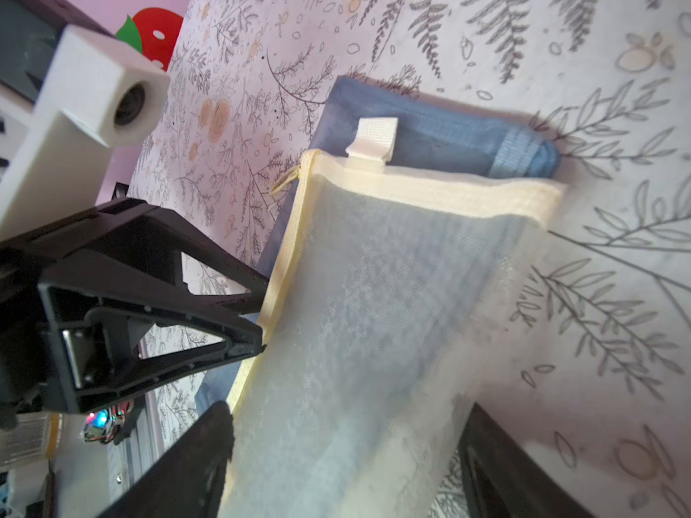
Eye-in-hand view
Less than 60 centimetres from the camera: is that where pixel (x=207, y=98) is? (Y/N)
Y

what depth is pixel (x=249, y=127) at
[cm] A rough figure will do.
23 centimetres

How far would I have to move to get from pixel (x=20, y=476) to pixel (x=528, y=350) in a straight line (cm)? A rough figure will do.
83 centimetres

